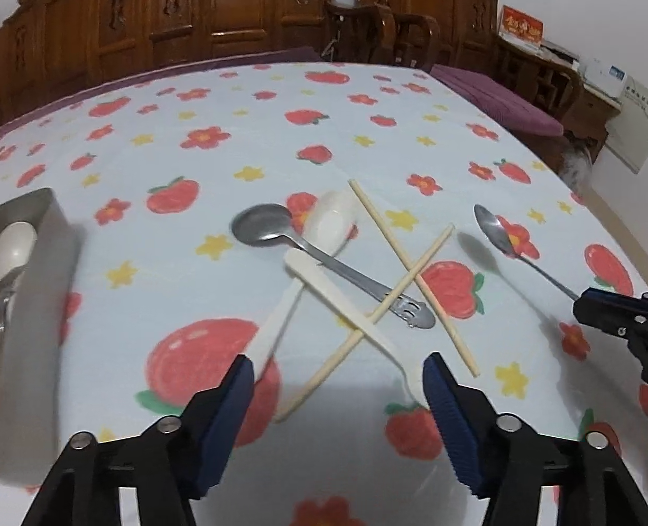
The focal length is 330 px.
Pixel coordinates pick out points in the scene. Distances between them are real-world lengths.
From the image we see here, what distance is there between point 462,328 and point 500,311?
3.8 centimetres

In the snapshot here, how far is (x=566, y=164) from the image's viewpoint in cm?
122.0

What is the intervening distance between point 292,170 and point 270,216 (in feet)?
0.245

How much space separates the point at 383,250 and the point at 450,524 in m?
0.185

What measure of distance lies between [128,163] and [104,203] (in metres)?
0.067

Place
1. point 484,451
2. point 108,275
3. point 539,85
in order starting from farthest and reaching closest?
point 539,85 > point 108,275 > point 484,451

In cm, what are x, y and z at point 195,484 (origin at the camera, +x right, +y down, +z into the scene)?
(-3.1, 5.1, 5.9)

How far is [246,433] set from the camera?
14.4cm

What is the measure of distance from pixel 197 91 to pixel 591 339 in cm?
59.1

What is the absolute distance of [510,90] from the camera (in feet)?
3.670

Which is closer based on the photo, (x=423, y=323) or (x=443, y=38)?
(x=423, y=323)

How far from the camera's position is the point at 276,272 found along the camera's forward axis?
21.3 cm

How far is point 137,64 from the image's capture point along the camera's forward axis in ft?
2.920

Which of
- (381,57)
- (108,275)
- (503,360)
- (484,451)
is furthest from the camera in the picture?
(381,57)

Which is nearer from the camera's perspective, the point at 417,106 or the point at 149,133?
the point at 149,133

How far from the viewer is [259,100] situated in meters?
0.409

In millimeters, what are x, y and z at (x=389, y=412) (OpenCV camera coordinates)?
(34, 79, 157)

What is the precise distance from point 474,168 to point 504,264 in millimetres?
150

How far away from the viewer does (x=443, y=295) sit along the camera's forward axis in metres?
0.211

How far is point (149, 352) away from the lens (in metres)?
0.167

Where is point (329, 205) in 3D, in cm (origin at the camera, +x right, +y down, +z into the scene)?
(0.4, -4.2, 23.6)

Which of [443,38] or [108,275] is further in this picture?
[443,38]

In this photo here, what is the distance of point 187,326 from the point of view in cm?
18.1
